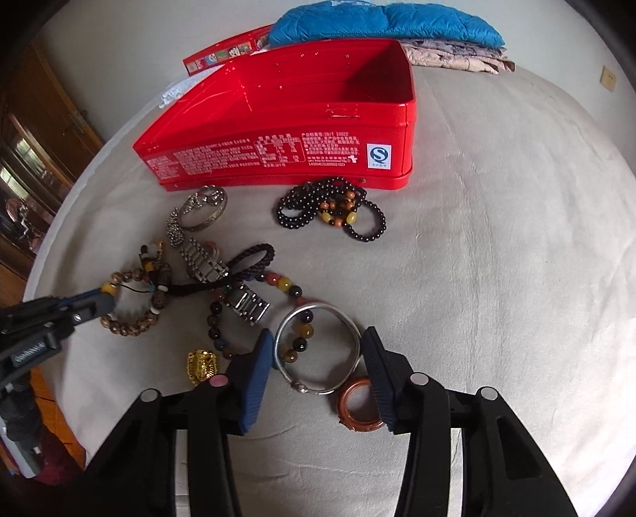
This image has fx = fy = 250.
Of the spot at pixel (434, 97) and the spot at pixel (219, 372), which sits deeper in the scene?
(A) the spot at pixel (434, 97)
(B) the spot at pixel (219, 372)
(A) the spot at pixel (434, 97)
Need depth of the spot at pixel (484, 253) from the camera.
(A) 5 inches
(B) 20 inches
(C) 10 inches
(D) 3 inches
(A) 5 inches
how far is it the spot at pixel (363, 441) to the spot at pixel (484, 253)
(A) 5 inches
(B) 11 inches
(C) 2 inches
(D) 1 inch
(A) 5 inches
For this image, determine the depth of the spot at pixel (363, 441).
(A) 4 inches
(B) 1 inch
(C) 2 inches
(A) 4 inches
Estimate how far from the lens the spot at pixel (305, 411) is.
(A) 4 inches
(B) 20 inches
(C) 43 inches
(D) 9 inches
(A) 4 inches
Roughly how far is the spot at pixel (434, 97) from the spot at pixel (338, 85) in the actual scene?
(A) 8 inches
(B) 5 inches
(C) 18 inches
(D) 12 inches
(B) 5 inches
